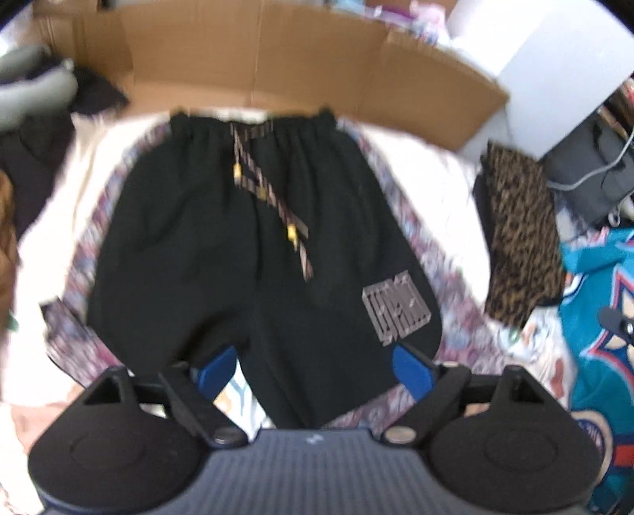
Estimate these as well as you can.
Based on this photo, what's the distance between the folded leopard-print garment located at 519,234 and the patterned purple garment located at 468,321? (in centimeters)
They're about 17.2 cm apart.
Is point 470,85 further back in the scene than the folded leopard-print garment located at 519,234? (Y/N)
N
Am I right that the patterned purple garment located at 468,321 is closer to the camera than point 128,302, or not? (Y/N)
N
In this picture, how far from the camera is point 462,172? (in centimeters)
Somewhere near 47.9 cm.
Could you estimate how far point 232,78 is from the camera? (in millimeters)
Somewhere near 425 mm.
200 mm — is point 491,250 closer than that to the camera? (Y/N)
N
